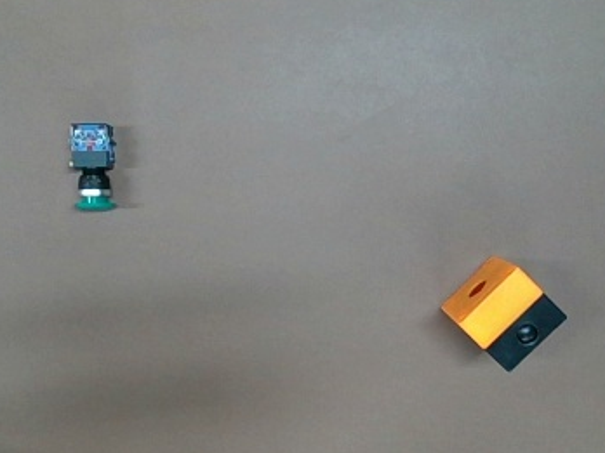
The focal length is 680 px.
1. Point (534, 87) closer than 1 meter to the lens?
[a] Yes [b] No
a
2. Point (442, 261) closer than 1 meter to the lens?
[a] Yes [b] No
a
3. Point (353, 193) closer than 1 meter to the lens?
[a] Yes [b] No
a
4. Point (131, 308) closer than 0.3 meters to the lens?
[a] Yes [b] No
b
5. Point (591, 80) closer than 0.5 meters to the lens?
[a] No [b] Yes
a
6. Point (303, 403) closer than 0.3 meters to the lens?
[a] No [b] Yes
a
